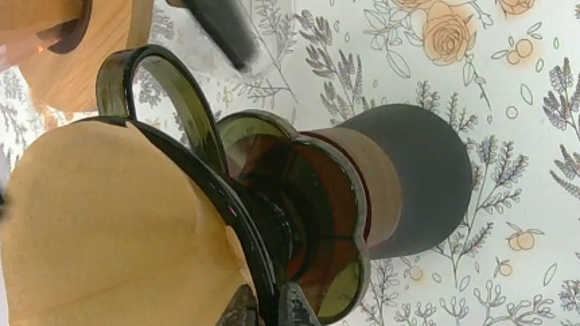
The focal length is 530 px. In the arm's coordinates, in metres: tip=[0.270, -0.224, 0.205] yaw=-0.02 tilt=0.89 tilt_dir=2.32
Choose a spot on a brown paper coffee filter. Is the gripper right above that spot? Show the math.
Brown paper coffee filter: pixel (124, 268)
Going straight down, the gripper lands at: (499, 194)
Error right in the image: about -0.055 m
Error up in the image: about -0.001 m
Image right, in the arm's axes = (cos(yaw), sin(yaw)) = (cos(-0.02), sin(-0.02)) = (1.000, -0.020)
Image up, in the arm's axes = (-sin(yaw), cos(yaw)) = (0.020, 1.000)
Move = error right * image right + error up * image up = -0.055 * (1.000, -0.020) + (-0.001) * (0.020, 1.000) = (-0.055, 0.000) m
Goal = tip + move = (0.270, -0.224) + (-0.055, 0.000) = (0.215, -0.224) m
Length of the move = sqrt((-0.055)^2 + 0.000^2) = 0.055 m
Lined up (within 0.02 m)? 0.055 >= 0.02, so no
